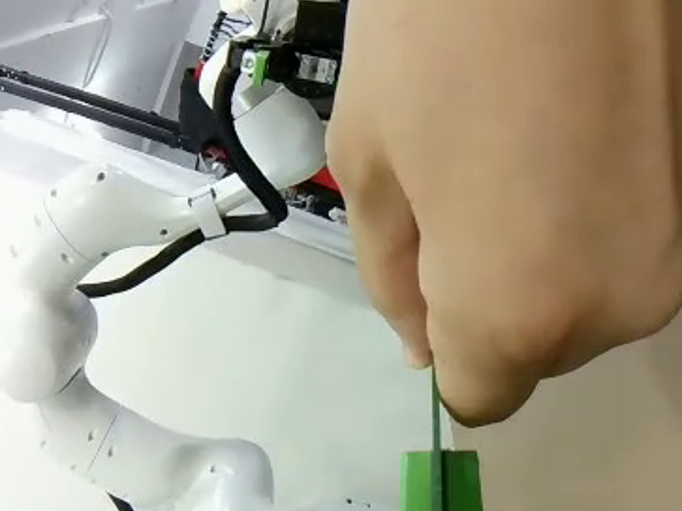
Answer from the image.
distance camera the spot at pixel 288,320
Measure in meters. 1.90 m
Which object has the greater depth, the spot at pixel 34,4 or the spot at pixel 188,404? the spot at pixel 34,4
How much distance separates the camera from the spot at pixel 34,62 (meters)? 3.13 m
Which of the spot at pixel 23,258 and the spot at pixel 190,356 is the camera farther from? the spot at pixel 190,356
